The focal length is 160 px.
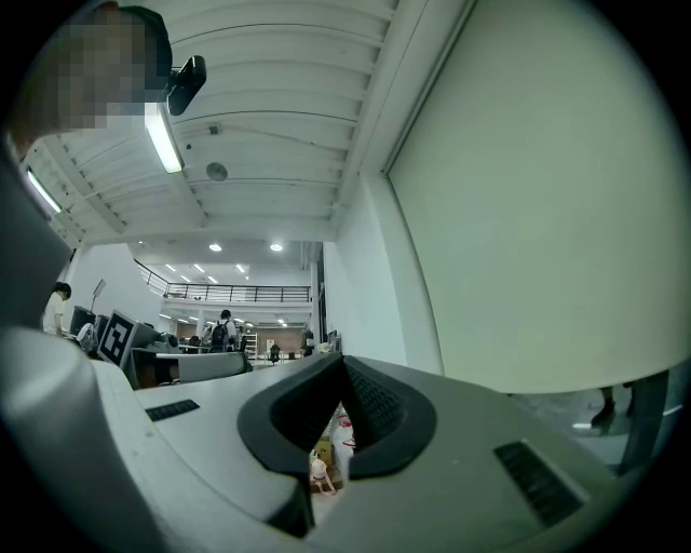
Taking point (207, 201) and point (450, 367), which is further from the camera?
point (207, 201)

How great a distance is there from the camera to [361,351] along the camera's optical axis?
1.22 meters

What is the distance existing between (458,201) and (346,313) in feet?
4.49

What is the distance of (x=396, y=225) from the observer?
996mm

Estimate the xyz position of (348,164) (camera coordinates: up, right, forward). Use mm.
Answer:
(970, 66, 1278)

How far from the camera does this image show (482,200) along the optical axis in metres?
0.48

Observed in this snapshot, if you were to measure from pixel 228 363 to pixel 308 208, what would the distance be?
199.5cm

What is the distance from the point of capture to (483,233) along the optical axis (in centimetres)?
49.6

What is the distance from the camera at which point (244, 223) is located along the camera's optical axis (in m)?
1.86

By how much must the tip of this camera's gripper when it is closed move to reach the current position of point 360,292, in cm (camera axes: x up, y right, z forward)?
(-8.6, 15.9, 116.3)

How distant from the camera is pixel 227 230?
70.00 inches

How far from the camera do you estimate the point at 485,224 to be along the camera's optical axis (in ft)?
1.58

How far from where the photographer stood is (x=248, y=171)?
130.6 cm

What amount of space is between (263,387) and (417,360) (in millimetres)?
814

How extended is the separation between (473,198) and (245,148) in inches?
66.19

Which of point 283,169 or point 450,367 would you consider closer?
point 450,367

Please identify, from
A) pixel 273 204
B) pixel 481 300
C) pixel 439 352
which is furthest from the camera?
pixel 273 204

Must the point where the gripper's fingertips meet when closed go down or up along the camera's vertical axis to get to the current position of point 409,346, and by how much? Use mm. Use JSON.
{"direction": "down", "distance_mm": 286}

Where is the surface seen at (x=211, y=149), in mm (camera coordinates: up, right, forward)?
(1116, -1155, 1001)

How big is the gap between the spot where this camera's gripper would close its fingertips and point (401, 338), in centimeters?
72.7

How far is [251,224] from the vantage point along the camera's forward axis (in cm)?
187.6

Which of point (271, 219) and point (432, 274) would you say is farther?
point (271, 219)

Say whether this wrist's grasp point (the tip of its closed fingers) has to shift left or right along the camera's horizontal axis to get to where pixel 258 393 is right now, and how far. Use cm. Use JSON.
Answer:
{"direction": "left", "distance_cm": 2.9}

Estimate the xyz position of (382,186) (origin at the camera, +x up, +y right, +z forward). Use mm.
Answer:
(679, 323, 1142)

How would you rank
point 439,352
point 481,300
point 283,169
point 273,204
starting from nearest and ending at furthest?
1. point 481,300
2. point 439,352
3. point 283,169
4. point 273,204

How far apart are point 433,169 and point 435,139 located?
0.566 ft

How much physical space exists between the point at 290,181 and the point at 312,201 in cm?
35.4
